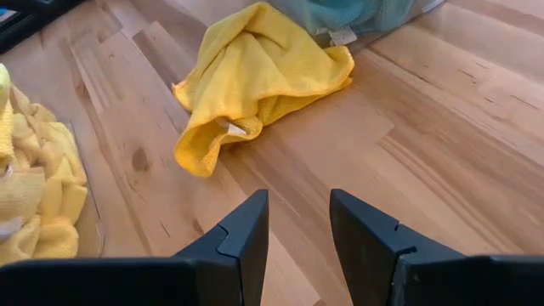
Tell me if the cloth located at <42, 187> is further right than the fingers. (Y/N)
N.
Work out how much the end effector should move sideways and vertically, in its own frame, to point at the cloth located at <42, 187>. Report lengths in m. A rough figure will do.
It's 0.20 m left and 0.05 m down.
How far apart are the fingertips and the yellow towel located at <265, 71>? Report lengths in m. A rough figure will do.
It's 0.17 m.
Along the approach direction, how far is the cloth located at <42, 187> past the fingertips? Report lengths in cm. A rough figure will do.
Around 11 cm to go.
